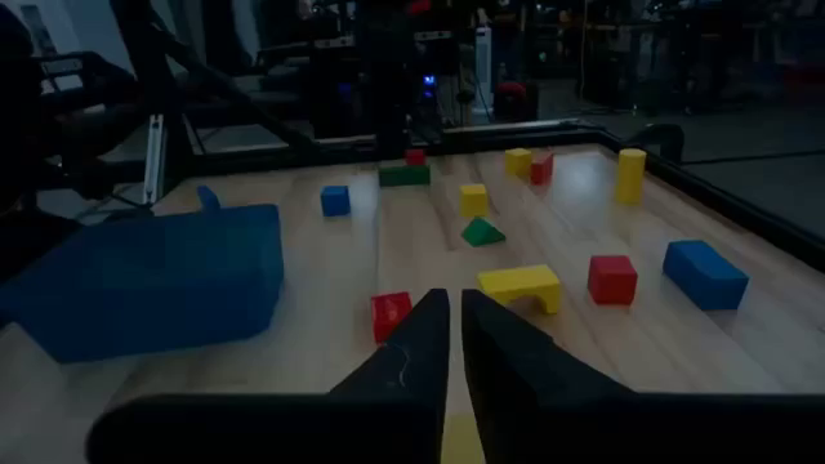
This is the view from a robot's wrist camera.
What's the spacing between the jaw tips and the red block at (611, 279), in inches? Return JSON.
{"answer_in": 10.6}
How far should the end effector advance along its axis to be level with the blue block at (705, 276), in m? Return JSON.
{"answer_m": 0.199}
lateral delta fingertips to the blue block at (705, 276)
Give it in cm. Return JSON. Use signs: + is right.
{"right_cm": 21.8}
